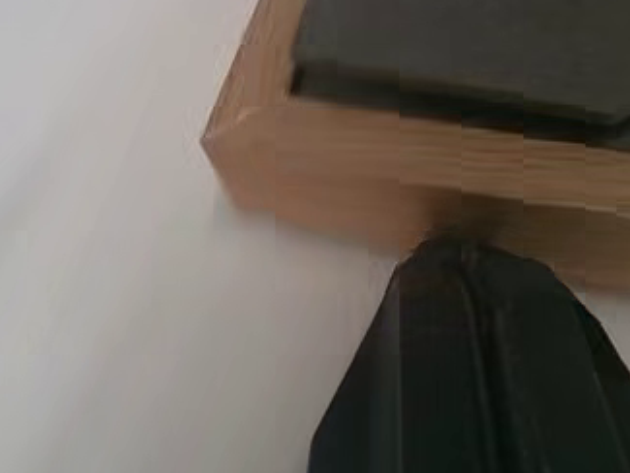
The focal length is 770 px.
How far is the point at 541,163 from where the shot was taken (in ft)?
0.273

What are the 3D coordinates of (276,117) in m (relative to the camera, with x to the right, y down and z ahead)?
(-0.005, -0.015, 0.094)

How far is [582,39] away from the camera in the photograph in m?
0.087

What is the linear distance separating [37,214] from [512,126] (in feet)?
0.298

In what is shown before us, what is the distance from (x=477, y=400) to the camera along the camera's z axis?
0.203 feet

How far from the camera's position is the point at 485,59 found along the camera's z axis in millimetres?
89

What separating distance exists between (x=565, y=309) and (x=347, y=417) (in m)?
0.022

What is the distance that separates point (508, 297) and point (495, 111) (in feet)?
0.090

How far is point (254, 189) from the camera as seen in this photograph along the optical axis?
0.105 meters

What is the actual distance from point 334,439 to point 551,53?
0.051 meters

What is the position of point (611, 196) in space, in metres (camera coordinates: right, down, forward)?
(0.032, -0.004, 0.079)

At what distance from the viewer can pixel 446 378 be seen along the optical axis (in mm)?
64

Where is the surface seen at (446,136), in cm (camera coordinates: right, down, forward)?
(1.5, -1.2, 8.7)

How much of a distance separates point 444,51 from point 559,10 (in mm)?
15

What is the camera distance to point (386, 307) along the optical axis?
2.96 inches

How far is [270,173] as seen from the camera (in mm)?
99

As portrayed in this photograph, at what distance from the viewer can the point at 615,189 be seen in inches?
3.13
